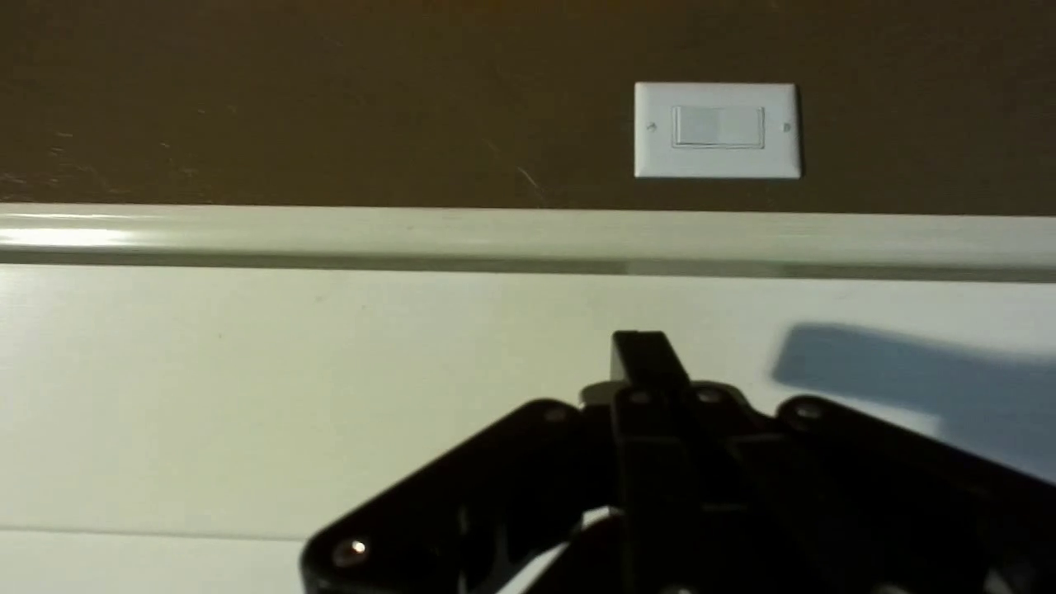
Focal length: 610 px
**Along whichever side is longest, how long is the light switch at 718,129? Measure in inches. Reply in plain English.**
The estimated length of the light switch at 718,129 is 4.9 in.

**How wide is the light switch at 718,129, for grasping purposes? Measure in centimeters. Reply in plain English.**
The width of the light switch at 718,129 is 7.4 cm.

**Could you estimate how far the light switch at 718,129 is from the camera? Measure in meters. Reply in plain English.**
The estimated depth of the light switch at 718,129 from the camera is 0.457 m.

